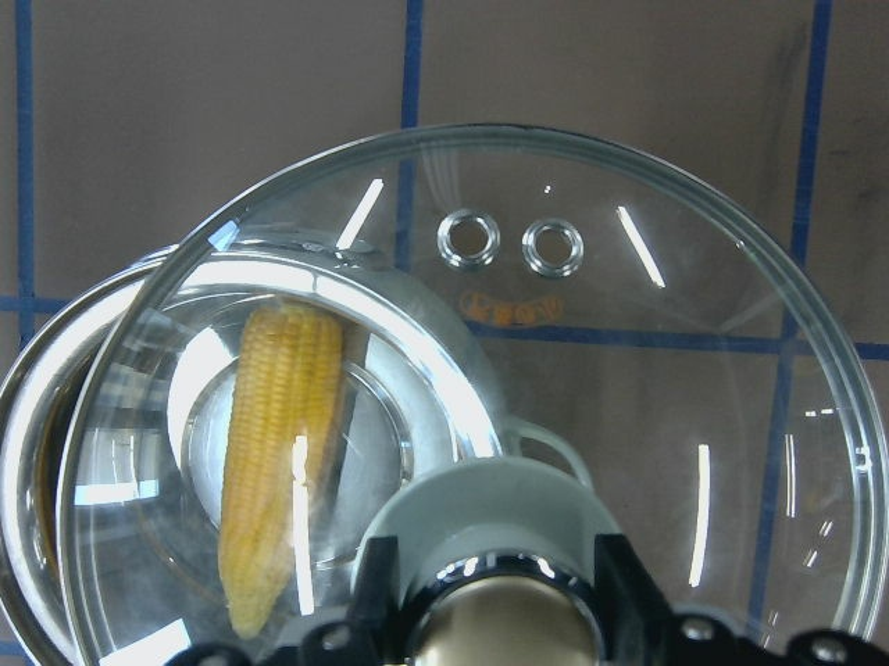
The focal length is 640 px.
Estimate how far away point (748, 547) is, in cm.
36.9
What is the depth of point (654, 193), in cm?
19.1
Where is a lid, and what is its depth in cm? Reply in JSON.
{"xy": [588, 357], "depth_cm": 39.8}
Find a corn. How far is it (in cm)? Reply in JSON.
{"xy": [288, 382], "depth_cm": 25.0}
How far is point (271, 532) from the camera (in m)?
0.25
